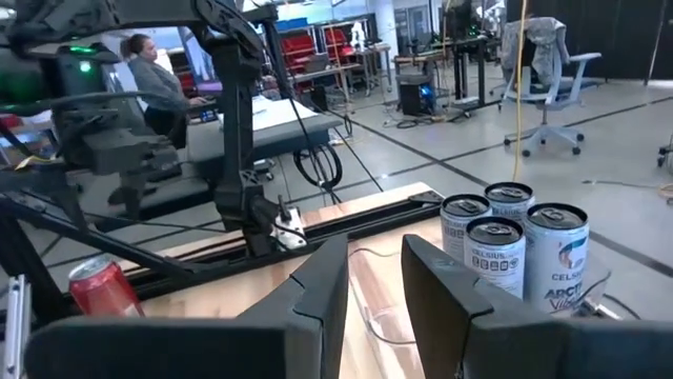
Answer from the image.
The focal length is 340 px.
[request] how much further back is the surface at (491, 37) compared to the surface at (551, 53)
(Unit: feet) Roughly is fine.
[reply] 6 feet
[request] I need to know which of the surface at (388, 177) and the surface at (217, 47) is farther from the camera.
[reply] The surface at (388, 177)
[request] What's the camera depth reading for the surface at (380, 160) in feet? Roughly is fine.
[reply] 12 feet
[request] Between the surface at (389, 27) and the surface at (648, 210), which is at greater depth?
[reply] The surface at (389, 27)
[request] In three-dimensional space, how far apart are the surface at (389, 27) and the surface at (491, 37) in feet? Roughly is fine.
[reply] 5 feet
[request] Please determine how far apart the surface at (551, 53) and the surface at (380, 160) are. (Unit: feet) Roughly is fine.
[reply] 6 feet
